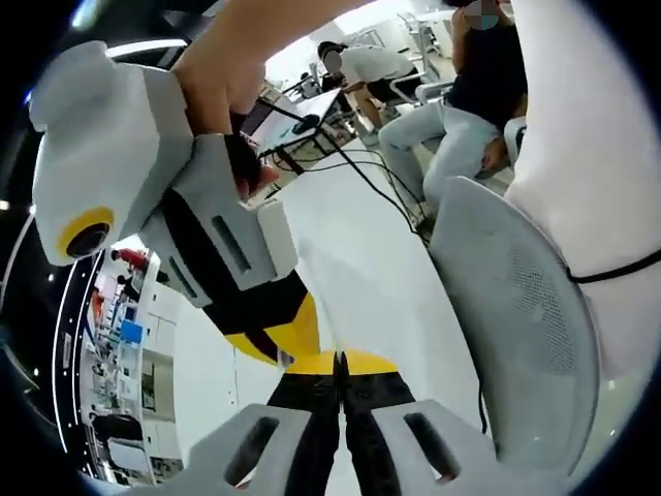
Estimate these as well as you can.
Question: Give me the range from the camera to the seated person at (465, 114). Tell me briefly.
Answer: In this image, the depth of the seated person at (465, 114) is roughly 54.8 cm.

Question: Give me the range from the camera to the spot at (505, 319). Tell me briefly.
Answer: In this image, the depth of the spot at (505, 319) is roughly 21.3 cm.

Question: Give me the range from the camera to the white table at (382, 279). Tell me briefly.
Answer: In this image, the depth of the white table at (382, 279) is roughly 40.6 cm.

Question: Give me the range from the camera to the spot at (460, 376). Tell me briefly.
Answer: In this image, the depth of the spot at (460, 376) is roughly 25.0 cm.

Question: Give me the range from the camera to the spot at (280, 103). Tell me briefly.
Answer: In this image, the depth of the spot at (280, 103) is roughly 77.6 cm.

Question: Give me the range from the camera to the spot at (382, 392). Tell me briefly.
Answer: In this image, the depth of the spot at (382, 392) is roughly 6.8 cm.

